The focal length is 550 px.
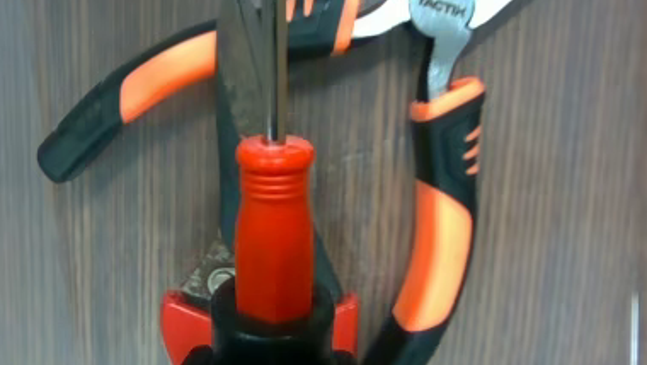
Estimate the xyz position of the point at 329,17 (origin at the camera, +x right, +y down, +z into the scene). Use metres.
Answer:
(0.001, -0.039, 0.131)

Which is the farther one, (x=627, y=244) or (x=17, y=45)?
(x=627, y=244)

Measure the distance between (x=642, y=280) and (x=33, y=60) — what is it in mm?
183

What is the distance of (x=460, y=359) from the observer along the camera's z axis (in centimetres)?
16.7

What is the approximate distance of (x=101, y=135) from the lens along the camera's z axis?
131mm

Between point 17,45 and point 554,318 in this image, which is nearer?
point 17,45

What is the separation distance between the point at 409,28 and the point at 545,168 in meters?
0.056

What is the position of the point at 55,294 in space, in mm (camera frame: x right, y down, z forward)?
(-79, 33, 157)

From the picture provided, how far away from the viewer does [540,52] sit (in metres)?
0.153

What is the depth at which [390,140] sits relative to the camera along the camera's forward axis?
15.4 centimetres

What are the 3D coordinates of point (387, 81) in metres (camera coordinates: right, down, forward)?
(0.017, -0.027, 0.151)

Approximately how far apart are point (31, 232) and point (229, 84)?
7.7cm

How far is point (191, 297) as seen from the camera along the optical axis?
0.140m

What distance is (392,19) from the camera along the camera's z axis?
5.31 inches

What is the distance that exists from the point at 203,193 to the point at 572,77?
10.6cm

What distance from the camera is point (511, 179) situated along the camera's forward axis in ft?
0.521

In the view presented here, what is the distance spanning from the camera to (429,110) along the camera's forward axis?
0.138m

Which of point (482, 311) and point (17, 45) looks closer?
point (17, 45)

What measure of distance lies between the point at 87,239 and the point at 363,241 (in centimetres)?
7.9

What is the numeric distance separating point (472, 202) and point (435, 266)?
0.75 inches

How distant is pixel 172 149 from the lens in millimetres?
152
